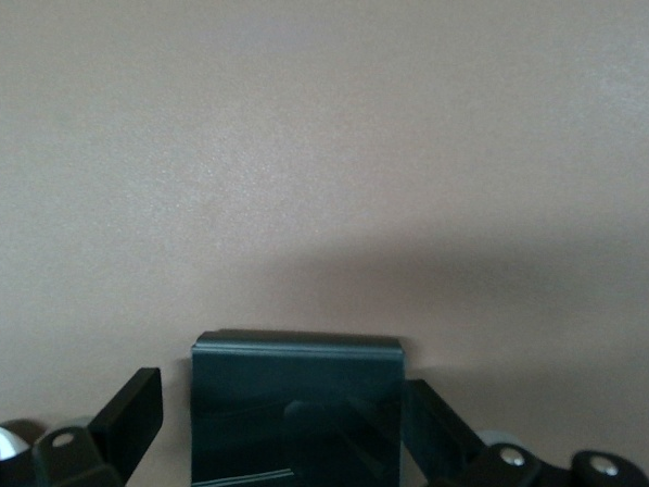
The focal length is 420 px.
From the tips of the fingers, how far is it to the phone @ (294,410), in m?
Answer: About 0.023 m from the phone @ (294,410).
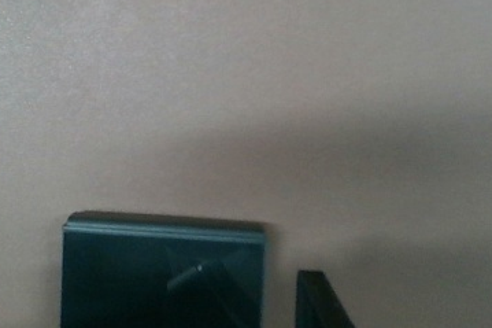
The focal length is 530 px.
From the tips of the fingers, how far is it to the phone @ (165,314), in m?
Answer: About 0.035 m from the phone @ (165,314).
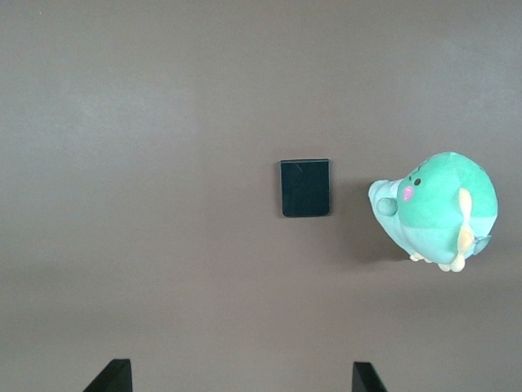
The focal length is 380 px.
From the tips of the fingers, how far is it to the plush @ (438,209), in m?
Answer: About 0.311 m from the plush @ (438,209).
